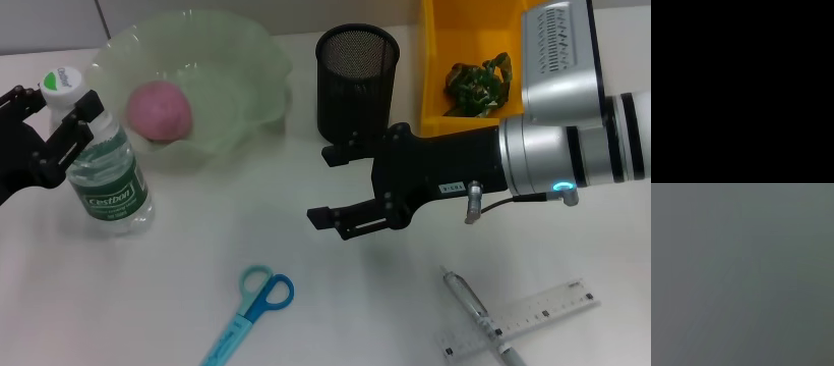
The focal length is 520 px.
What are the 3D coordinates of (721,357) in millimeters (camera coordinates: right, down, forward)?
(-17, 69, 441)

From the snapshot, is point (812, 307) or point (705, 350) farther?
point (812, 307)

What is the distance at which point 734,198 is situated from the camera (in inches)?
17.46

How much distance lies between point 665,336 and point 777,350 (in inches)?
4.33

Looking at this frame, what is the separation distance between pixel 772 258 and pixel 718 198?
75 millimetres

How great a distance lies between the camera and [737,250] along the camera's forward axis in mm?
446

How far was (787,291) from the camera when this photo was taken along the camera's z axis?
18.75 inches

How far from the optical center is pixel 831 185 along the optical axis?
506 millimetres

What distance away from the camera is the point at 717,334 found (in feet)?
1.435

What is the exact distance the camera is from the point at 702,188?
1.399 ft

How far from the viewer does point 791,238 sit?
1.571 ft

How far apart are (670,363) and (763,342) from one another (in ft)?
0.290

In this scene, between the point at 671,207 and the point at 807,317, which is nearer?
the point at 671,207

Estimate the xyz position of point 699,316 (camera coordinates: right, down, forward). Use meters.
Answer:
(-0.034, 0.034, 0.428)

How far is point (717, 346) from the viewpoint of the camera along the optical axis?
17.23 inches

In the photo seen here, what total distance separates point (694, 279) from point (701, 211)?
56 millimetres

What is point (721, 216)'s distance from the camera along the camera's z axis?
437 millimetres

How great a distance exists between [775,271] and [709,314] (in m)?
0.075

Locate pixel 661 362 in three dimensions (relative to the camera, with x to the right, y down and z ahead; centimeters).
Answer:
(-6.1, 6.6, 41.1)

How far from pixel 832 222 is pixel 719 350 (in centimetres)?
17.0
